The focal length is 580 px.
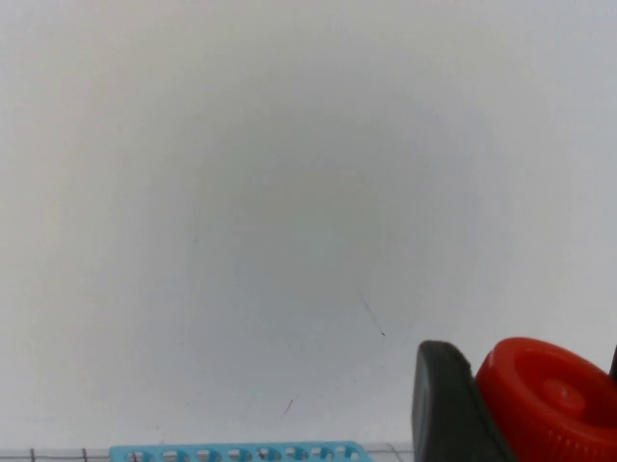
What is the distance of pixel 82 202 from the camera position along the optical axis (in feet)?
1.788

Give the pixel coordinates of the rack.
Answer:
[235,453]

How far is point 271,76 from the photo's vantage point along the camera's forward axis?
22.89 inches

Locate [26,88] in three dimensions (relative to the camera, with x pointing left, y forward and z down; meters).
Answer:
(0.241, 0.502, -0.126)

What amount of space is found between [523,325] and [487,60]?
0.376 metres

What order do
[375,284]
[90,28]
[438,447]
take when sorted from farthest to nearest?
[375,284]
[90,28]
[438,447]

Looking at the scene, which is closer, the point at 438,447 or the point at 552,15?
the point at 438,447

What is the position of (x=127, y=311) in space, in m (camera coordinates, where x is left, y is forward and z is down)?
(0.183, 0.589, 0.076)

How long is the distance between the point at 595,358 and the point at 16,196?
820 mm

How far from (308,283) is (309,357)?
0.094 m

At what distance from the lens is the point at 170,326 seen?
612 mm

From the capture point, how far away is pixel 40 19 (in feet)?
1.614

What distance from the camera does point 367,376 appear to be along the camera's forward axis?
0.735m

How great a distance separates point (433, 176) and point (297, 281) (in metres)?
0.203

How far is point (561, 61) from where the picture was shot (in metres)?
0.696

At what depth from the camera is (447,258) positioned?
735 mm

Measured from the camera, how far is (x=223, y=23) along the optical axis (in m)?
0.548

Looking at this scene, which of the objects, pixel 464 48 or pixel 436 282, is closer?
pixel 464 48
